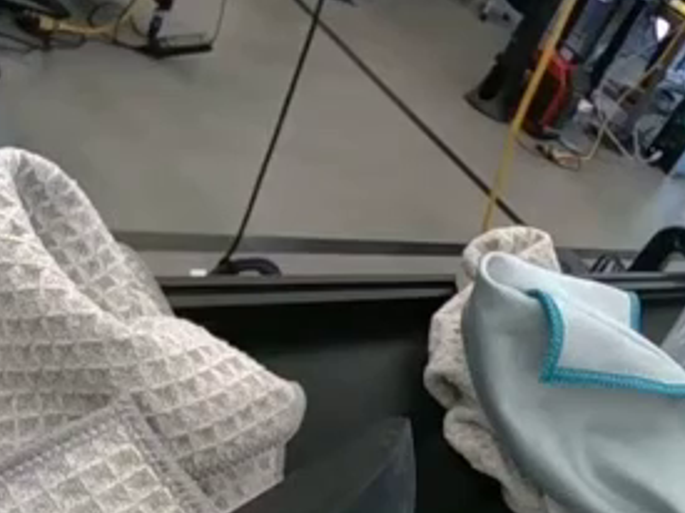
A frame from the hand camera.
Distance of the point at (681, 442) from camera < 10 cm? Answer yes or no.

no

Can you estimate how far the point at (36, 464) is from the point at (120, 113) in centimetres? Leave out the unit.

243

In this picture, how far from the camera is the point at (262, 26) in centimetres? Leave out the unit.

376

